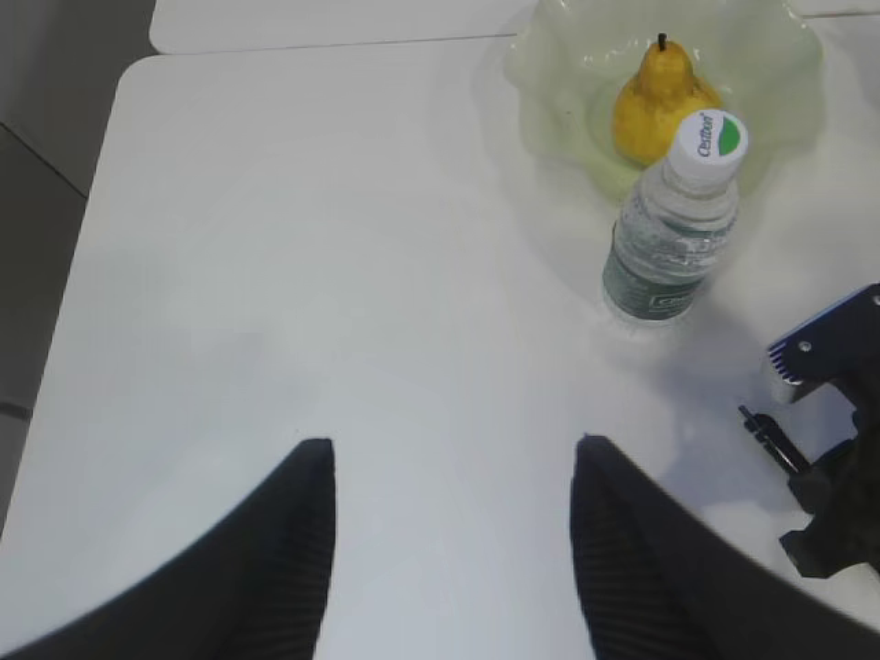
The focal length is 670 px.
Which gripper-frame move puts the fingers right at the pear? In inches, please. right 5.6 in, up 1.7 in, forward 14.4 in
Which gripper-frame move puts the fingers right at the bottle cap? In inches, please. right 4.6 in, up 1.2 in, forward 8.2 in
